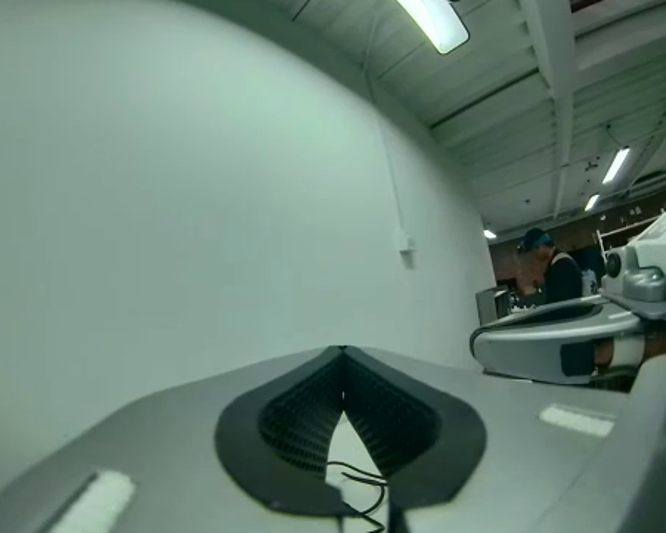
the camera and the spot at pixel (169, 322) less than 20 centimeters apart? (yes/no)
no
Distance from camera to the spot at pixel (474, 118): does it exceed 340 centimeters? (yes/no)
no
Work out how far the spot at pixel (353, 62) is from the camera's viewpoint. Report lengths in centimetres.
111.4 centimeters
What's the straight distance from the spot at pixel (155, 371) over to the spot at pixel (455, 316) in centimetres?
140.4 centimeters
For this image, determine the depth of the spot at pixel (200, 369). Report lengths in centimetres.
40.7 centimeters
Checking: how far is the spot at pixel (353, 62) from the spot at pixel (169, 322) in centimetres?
170.3 centimeters
